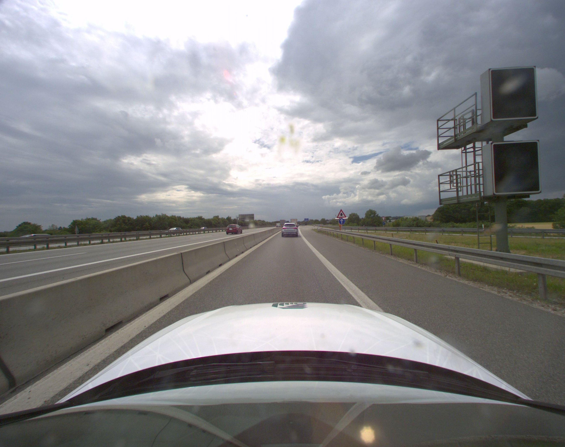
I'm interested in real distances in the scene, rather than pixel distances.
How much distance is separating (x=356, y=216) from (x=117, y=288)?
2597 inches

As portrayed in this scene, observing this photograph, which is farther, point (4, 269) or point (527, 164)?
point (4, 269)

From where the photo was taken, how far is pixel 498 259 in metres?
4.81

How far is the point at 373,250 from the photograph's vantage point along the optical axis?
11.8 meters

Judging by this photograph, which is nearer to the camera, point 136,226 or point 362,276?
point 362,276

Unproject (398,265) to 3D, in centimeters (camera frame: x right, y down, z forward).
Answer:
(393, 148, 743)

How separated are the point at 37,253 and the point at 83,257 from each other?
15.6 ft

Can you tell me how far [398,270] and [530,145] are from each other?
218 inches

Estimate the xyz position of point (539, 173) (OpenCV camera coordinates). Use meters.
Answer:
(7.41, -1.42, 6.19)

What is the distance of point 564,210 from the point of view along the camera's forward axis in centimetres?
2712

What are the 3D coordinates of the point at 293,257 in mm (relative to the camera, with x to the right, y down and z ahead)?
(320, 1543, 9363)

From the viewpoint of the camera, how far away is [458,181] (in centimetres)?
869

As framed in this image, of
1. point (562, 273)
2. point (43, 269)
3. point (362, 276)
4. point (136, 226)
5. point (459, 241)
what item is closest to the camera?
point (562, 273)

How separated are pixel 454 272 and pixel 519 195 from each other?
12.0 feet

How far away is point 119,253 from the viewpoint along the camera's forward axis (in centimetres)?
1153

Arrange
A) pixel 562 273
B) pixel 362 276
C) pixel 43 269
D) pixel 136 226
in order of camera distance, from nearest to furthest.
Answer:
pixel 562 273, pixel 362 276, pixel 43 269, pixel 136 226

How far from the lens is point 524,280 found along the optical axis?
5.32m

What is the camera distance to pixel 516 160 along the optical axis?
651cm

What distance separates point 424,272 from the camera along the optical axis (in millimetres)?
6357

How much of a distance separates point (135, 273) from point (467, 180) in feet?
37.5

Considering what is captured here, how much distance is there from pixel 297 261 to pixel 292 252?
2.55m

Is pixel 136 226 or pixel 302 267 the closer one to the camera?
pixel 302 267

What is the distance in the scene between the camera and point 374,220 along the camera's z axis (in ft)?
188
